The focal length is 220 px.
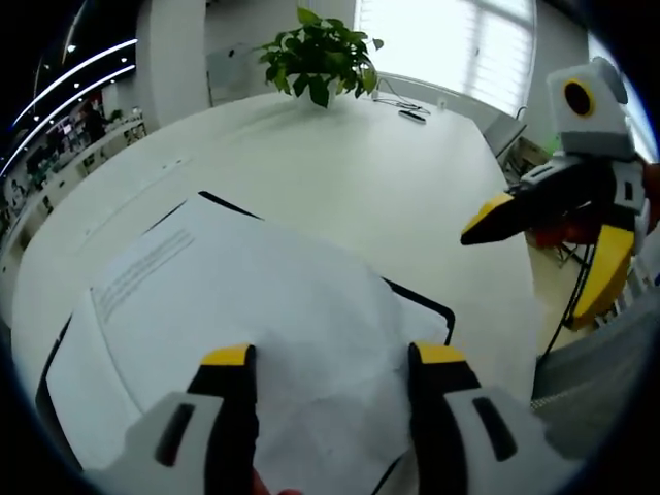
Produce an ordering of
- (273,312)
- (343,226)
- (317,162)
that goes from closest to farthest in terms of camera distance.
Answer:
1. (273,312)
2. (343,226)
3. (317,162)

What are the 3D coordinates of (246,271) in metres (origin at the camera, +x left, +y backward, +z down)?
(0.067, -0.160, 0.019)

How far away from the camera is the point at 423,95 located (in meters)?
1.549

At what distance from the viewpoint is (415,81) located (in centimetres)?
151.3

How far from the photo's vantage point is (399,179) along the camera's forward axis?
293mm

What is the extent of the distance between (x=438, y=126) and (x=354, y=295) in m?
0.780

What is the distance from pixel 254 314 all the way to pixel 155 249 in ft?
0.455

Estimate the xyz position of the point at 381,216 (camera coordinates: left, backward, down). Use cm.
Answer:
(-5.3, -23.0, -3.4)

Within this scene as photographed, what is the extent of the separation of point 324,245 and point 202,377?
14.5 cm

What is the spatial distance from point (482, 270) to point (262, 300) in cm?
20.8

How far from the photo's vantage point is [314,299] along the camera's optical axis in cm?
14.6

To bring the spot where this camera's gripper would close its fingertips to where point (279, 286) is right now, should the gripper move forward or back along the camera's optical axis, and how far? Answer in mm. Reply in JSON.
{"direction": "forward", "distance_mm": 37}

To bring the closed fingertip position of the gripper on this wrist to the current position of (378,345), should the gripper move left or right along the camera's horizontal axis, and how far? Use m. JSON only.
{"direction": "right", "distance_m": 0.025}

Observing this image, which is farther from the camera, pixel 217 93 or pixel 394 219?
pixel 217 93

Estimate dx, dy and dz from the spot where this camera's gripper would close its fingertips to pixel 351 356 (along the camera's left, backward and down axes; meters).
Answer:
(-0.008, -0.002, 0.006)

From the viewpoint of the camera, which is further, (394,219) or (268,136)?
(268,136)

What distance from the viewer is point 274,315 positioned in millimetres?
136

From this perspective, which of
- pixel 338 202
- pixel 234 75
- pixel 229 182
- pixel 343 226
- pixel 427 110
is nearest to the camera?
pixel 343 226

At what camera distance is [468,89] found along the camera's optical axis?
131.8 centimetres

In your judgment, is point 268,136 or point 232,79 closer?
point 268,136

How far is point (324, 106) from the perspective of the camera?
514 millimetres

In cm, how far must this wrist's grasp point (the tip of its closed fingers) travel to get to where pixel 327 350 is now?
0.9

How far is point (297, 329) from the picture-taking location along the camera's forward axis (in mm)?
130

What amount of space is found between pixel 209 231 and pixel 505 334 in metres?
0.295

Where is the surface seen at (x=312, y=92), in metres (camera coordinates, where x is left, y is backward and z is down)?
(0.054, -0.489, -0.430)

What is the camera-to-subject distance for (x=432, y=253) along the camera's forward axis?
0.649ft

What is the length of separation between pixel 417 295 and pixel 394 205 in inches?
4.80
